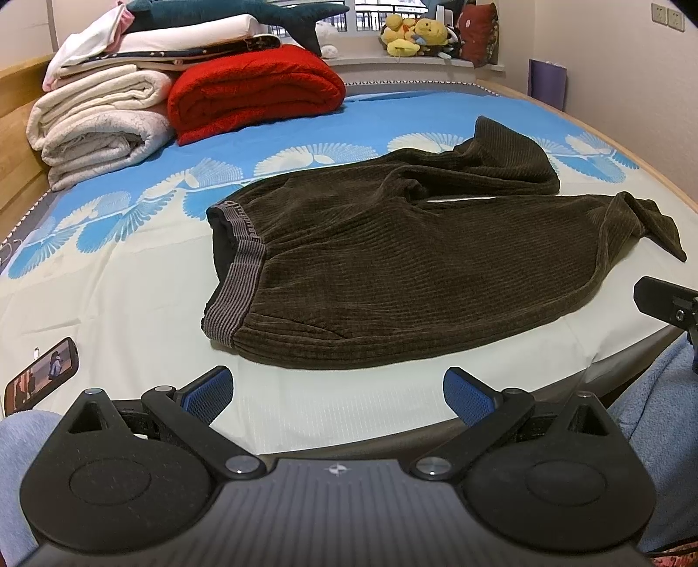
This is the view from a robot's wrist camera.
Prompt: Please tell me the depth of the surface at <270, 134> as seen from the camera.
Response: 850 millimetres

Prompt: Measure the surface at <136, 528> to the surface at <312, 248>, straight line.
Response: 397 millimetres

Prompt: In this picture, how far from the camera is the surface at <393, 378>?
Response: 297 millimetres

